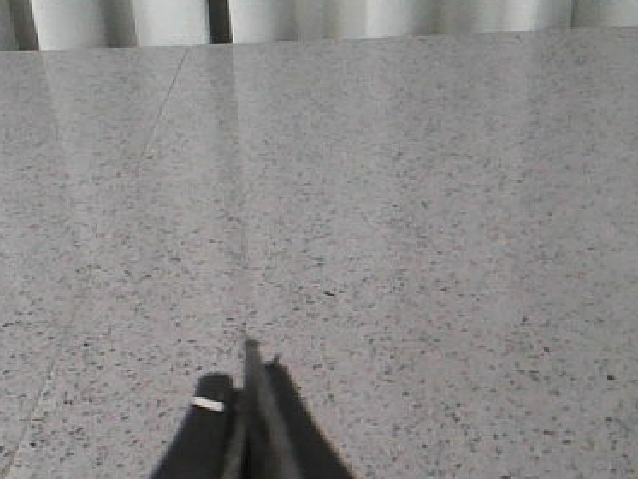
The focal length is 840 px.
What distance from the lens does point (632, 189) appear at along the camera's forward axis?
48.3 cm

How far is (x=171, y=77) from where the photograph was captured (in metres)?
0.644

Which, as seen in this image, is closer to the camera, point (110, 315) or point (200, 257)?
point (110, 315)

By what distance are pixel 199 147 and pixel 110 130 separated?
0.073m

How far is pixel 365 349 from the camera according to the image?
1.223 feet

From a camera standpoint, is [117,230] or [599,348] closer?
[599,348]

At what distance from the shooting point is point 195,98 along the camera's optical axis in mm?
610

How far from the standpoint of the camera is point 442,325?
38.5cm

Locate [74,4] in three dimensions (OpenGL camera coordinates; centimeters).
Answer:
(-21.1, 20.3, -70.5)

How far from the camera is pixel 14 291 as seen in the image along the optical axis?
1.354 feet

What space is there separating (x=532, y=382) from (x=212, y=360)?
5.22 inches

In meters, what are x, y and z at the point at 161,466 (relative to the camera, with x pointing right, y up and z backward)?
(-0.016, -0.024, -0.088)

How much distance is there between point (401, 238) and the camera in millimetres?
446

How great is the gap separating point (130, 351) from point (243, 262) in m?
0.083

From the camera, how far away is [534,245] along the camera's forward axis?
0.439 m

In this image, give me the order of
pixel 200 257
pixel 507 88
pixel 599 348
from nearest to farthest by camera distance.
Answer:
pixel 599 348
pixel 200 257
pixel 507 88

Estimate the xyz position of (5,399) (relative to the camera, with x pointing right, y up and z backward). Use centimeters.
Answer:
(-13.2, -6.8, -34.8)

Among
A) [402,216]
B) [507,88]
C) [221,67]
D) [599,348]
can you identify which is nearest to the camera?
[599,348]

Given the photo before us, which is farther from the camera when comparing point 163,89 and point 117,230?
point 163,89

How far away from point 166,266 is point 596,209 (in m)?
0.229

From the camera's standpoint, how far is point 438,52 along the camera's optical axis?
66.9 cm

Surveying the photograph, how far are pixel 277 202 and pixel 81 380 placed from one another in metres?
0.167

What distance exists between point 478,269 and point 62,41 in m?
0.464
